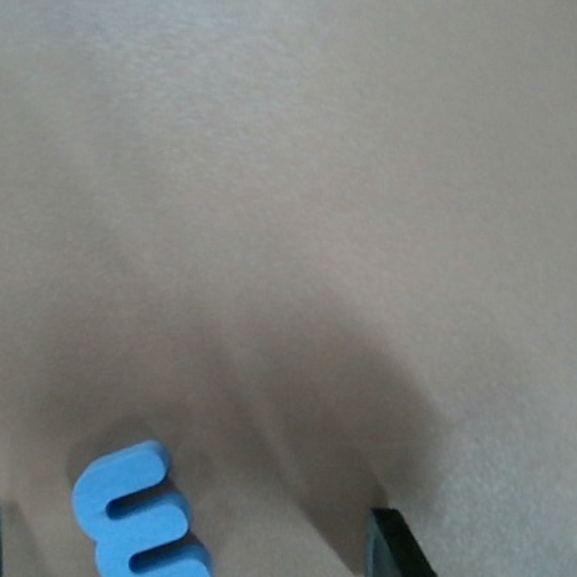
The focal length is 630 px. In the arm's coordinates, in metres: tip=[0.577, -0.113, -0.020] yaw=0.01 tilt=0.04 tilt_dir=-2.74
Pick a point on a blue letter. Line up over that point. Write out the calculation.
Blue letter: at (137, 532)
Spot straight below the gripper: (184, 536)
Gap right in the picture ≈ -0.008 m
Gap up in the picture ≈ 0.011 m
Picture right, in the arm's axes = (cos(yaw), sin(yaw)) = (cos(0.01), sin(0.01)) = (1.000, 0.010)
Picture up, in the arm's axes = (-sin(yaw), cos(yaw)) = (-0.010, 1.000)
Move = gap right × picture right + gap up × picture up = -0.008 × (1.000, 0.010) + 0.011 × (-0.010, 1.000) = (-0.008, 0.011) m
Goal = tip + move = (0.577, -0.113) + (-0.008, 0.011) = (0.569, -0.102) m
Distance to move = √((-0.008)² + 0.011²) = 0.014 m
Lined up before moving (within 0.02 m)? 0.014 < 0.02, so yes
